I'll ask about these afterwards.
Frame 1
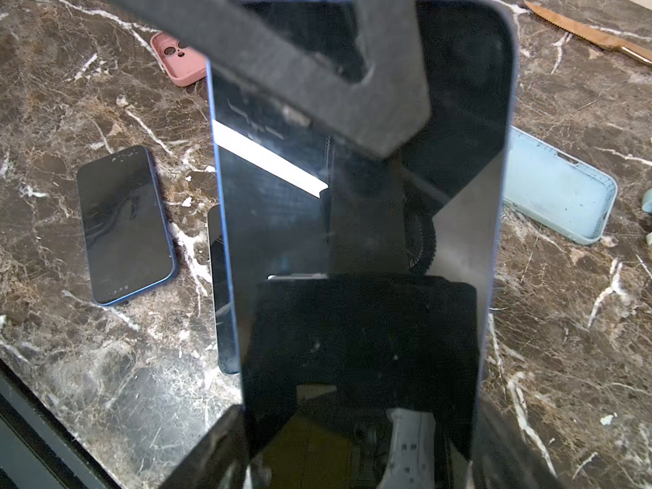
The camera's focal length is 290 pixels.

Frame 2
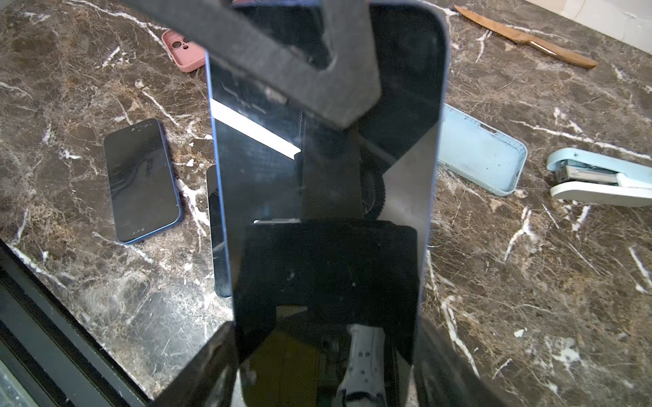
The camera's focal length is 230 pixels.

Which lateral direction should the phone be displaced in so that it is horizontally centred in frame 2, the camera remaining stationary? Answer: Right.
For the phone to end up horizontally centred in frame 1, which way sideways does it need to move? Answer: Right.
